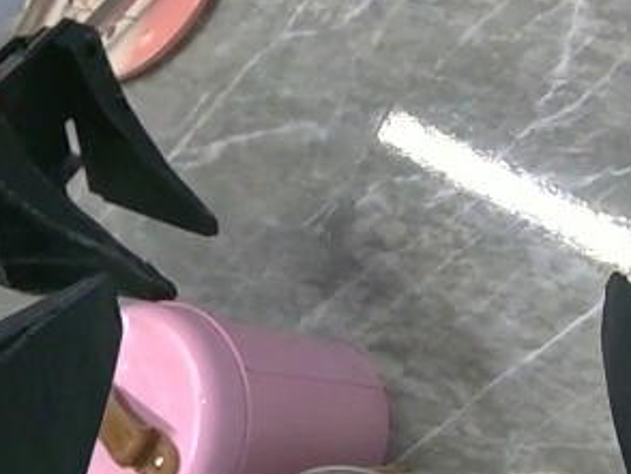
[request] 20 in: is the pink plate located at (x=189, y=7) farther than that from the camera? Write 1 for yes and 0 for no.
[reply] 1
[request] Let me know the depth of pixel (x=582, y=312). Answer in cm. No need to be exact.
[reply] Estimated at 45 cm.
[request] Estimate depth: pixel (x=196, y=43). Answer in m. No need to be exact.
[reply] Its depth is about 0.64 m.
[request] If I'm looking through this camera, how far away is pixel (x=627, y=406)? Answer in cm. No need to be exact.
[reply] 13 cm.
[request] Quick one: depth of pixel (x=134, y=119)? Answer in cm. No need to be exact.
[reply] Somewhere near 43 cm.
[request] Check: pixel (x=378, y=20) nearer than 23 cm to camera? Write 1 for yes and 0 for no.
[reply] 0
